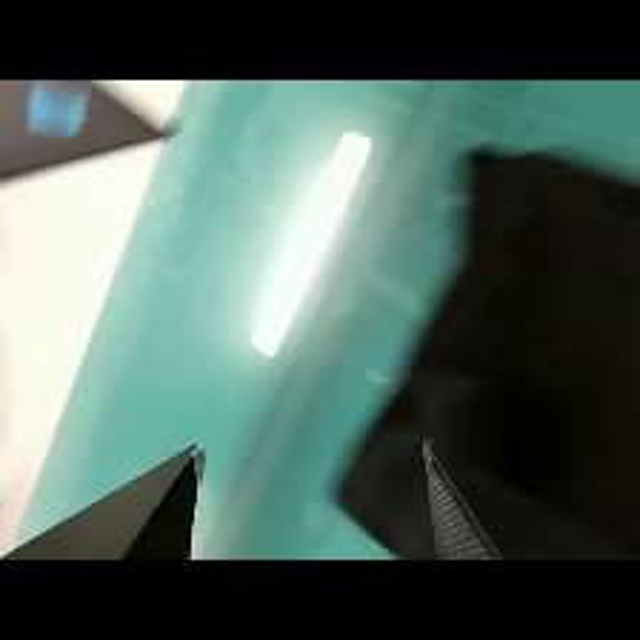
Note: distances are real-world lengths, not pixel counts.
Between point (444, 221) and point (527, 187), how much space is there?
4.5cm

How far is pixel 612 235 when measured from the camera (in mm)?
259

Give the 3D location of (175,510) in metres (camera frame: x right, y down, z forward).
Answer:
(-0.023, 0.034, 0.145)

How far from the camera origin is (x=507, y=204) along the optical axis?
29.1cm

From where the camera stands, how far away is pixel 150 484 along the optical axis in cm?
14.0

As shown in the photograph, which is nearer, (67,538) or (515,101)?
(67,538)

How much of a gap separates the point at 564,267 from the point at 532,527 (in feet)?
0.610

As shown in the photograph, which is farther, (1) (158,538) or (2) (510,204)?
(2) (510,204)

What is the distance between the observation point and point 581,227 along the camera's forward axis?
0.879 ft

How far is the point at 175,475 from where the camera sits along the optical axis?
0.146m

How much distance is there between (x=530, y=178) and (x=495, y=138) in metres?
0.032

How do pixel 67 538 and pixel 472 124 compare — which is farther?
pixel 472 124

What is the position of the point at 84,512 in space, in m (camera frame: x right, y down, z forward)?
(-0.037, 0.030, 0.126)

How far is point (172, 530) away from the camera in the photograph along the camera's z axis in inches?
5.68

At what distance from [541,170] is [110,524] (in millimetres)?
243

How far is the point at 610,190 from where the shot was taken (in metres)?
0.261

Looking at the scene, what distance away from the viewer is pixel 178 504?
147 millimetres

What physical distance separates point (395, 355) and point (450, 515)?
195 mm

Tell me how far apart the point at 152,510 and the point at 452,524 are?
0.064 meters

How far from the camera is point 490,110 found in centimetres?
30.8

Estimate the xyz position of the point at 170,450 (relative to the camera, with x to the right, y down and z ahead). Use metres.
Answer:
(-0.078, 0.069, 0.476)
